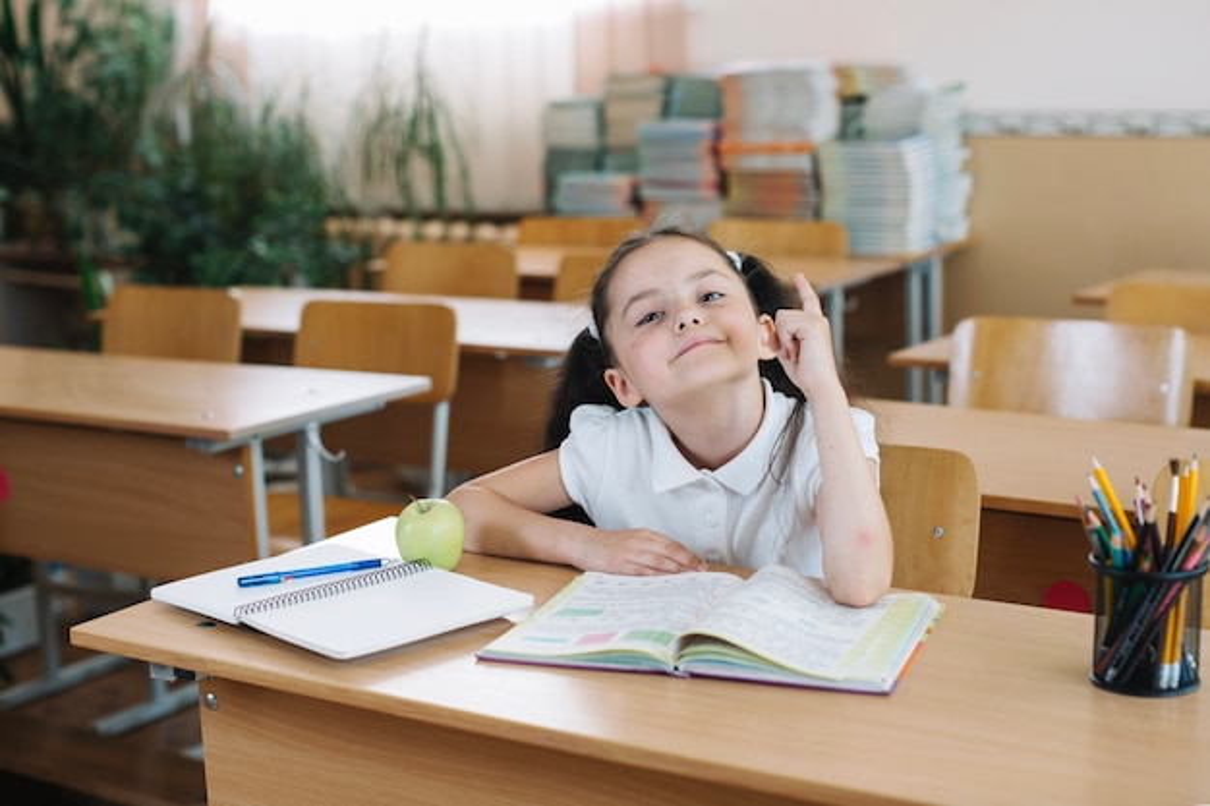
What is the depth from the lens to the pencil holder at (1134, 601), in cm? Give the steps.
Opposite edges: (1150, 573), (1150, 696)
Real size across the line of sight ≈ 9.8 cm
Size in pixels = 696 − 573 = 123 px
Focal length ≈ 1660 px
Distance = focal length × real size / size in pixels = 1660 × 9.8 / 123 = 132.3 cm
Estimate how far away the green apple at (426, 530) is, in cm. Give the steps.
Opposite edges: (433, 498), (433, 567)
Real size across the line of sight ≈ 7.2 cm
Size in pixels = 567 − 498 = 69 px
Distance = focal length × real size / size in pixels = 1660 × 7.2 / 69 = 173.2 cm
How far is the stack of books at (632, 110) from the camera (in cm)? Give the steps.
Opposite edges: (637, 74), (630, 172)
Real size across the line of sight ≈ 31.3 cm
Size in pixels = √((637 − 630)² + (172 − 74)²) = 98 px
Distance = focal length × real size / size in pixels = 1660 × 31.3 / 98 = 530.2 cm
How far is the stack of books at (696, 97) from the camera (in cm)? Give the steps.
Opposite edges: (665, 97), (721, 97)
Real size across the line of sight ≈ 17.2 cm
Size in pixels = 721 − 665 = 56 px
Distance = focal length × real size / size in pixels = 1660 × 17.2 / 56 = 509.9 cm
